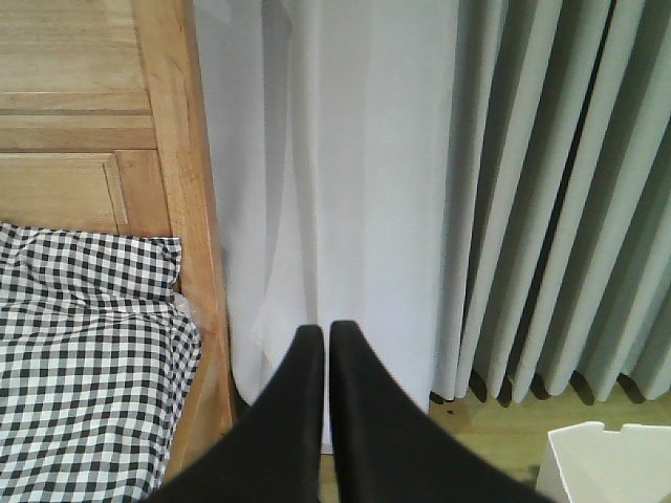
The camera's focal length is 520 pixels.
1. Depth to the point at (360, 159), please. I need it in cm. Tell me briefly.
The camera sees the point at (360, 159) at a depth of 88.9 centimetres.
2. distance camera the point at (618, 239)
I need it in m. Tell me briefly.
Looking through the camera, the point at (618, 239) is about 1.091 metres away.
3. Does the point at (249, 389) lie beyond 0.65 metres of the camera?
Yes
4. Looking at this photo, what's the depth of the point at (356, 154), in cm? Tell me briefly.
In this image, the depth of the point at (356, 154) is roughly 88.4 centimetres.
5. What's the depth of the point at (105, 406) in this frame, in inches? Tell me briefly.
From the lens, the point at (105, 406) is about 24.8 inches away.
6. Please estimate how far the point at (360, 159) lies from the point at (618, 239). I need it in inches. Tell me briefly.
A string stretched from the point at (360, 159) to the point at (618, 239) would measure 23.7 inches.
